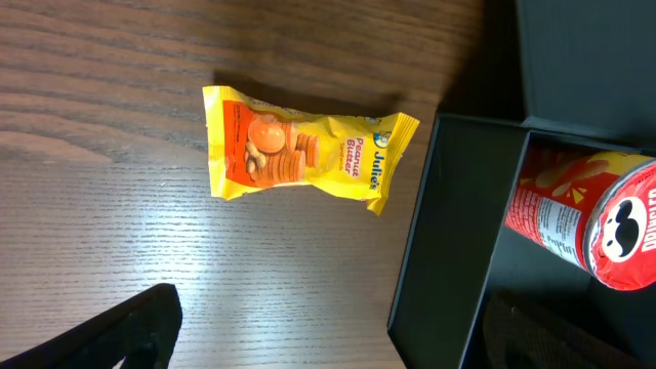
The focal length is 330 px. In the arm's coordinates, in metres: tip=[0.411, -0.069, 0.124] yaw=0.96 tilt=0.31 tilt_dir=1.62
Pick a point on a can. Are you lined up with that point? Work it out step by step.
Can: at (581, 210)
Going straight down, the gripper lands at: (278, 183)
Offset right in the image ≈ 0.151 m
Offset up in the image ≈ -0.002 m
Image right, in the arm's axes = (cos(yaw), sin(yaw)) = (cos(0.96), sin(0.96)) = (0.574, 0.819)
Image up, in the arm's axes = (-sin(yaw), cos(yaw)) = (-0.819, 0.574)
Move = offset right * image right + offset up * image up = 0.151 * (0.574, 0.819) + (-0.002) * (-0.819, 0.574) = (0.088, 0.123) m
Goal = tip + move = (0.411, -0.069) + (0.088, 0.123) = (0.499, 0.054) m
Distance to move = sqrt(0.088^2 + 0.123^2) = 0.151 m
Lined up (within 0.02 m)? 0.151 >= 0.02, so no
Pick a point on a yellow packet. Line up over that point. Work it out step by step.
Yellow packet: at (279, 147)
Going straight down, the gripper lands at: (278, 183)
Offset right in the image ≈ -0.001 m
Offset up in the image ≈ 0.028 m
Image right, in the arm's axes = (cos(yaw), sin(yaw)) = (cos(0.96), sin(0.96)) = (0.574, 0.819)
Image up, in the arm's axes = (-sin(yaw), cos(yaw)) = (-0.819, 0.574)
Move = offset right * image right + offset up * image up = -0.001 * (0.574, 0.819) + 0.028 * (-0.819, 0.574) = (-0.024, 0.015) m
Goal = tip + move = (0.411, -0.069) + (-0.024, 0.015) = (0.387, -0.054) m
Distance to move = sqrt((-0.024)^2 + 0.015^2) = 0.028 m
Already lined up (within 0.02 m)? 0.028 >= 0.02, so no
